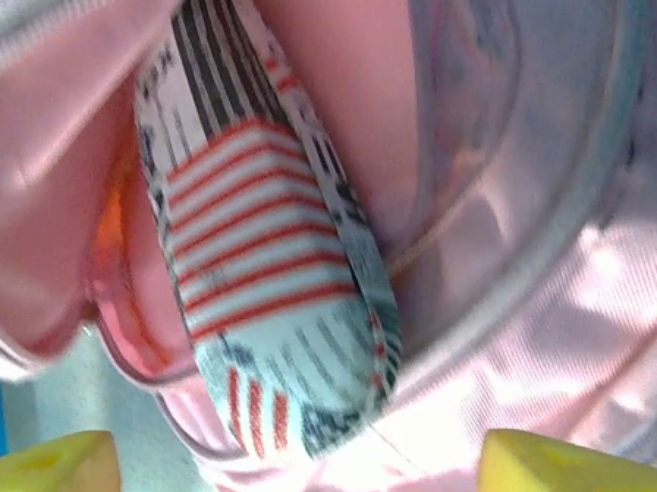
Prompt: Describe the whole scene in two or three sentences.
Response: A long fabric item with stripes and other printed patterns sits in the opening of a shiny pink bag or case with pale trim. Part of the bag looks clear or translucent, and a pale blue-green surface shows at the lower left. Two yellow-green gripper fingertips poke in at the bottom corners.

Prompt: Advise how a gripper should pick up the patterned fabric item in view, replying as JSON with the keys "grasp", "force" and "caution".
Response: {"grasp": "close the fingers across its narrower width, near the middle", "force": "gentle to moderate, since it looks soft", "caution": "avoid pinching the surrounding pink fabric and lift it out slowly"}

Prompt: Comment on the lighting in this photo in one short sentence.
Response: The light is bright and uneven, with washed-out highlights on the shiny pink fabric.

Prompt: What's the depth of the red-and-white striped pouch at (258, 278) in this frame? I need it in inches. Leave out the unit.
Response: 5.3

